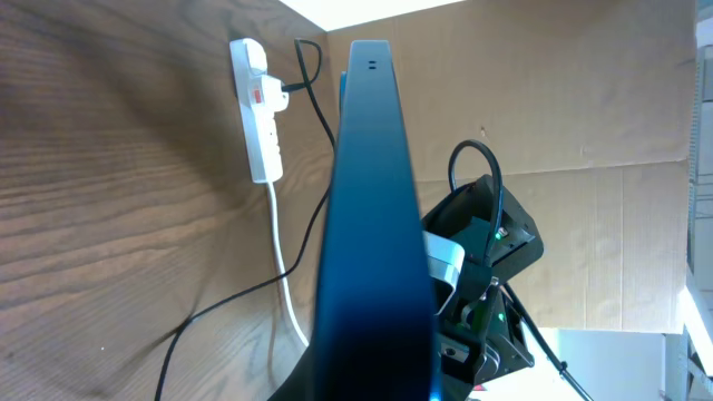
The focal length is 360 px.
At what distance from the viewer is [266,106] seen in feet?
1.685

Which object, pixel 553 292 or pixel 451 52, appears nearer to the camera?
pixel 451 52

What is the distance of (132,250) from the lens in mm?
331

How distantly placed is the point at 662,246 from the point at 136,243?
105.1 cm

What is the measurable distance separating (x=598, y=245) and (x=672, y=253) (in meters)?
0.153

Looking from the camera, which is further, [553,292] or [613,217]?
[553,292]

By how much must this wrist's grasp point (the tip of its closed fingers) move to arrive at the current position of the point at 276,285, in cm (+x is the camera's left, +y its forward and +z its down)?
(13.3, 49.4, 10.4)

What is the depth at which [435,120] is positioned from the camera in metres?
0.922

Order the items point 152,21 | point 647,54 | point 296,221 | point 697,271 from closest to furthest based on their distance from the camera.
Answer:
point 152,21, point 296,221, point 647,54, point 697,271

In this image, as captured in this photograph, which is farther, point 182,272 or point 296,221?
point 296,221

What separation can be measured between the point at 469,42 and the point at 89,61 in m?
0.787

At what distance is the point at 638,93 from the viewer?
78.7cm

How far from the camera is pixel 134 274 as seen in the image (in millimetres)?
332

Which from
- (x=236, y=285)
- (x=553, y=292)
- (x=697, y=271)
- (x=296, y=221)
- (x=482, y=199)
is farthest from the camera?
(x=697, y=271)

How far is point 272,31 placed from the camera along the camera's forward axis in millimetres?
638

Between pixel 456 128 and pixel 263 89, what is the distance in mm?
560

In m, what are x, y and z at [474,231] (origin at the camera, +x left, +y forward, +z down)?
(-0.069, 0.219, 0.018)

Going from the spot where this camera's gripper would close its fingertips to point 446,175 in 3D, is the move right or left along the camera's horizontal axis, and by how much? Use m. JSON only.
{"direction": "right", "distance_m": 0.227}

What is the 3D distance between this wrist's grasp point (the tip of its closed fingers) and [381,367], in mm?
46

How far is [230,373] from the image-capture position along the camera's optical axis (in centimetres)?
45.6

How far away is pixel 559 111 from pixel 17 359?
0.970m

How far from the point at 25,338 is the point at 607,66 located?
102.8 centimetres

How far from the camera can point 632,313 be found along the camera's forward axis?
88.9 centimetres

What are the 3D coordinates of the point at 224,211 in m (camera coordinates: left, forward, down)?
(0.175, 0.469, 0.013)

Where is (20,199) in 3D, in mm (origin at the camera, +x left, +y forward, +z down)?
(235, 248, -1)

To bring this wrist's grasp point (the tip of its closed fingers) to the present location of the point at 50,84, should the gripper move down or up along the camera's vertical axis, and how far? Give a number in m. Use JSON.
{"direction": "up", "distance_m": 0.123}

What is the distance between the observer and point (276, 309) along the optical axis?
23.01 inches
